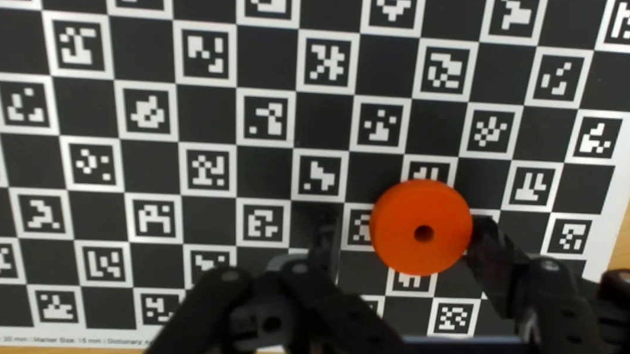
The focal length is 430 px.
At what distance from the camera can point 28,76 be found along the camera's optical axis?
0.473 feet

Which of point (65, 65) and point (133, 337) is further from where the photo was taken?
point (133, 337)

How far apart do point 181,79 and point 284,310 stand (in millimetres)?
83

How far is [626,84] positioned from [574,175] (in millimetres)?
36

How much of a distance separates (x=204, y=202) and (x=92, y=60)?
0.06 metres

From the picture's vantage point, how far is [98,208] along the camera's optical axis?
6.28 inches

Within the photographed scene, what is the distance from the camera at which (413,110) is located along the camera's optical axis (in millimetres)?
150

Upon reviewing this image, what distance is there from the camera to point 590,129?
0.505 feet

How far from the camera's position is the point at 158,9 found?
0.453ft

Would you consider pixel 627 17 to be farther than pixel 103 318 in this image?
No

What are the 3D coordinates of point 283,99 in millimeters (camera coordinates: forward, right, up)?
(148, -11, 27)

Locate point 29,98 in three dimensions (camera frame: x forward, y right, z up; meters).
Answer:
(0.146, -0.094, 0.026)

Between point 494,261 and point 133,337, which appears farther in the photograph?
point 133,337

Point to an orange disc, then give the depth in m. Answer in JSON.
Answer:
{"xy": [418, 219], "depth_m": 0.153}

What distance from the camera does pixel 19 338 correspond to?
0.18 meters

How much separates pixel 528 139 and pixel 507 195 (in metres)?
0.02

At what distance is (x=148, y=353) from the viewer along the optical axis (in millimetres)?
90

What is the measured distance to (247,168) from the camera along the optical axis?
0.511 ft

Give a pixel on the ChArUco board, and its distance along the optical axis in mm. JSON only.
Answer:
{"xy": [88, 163], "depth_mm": 154}
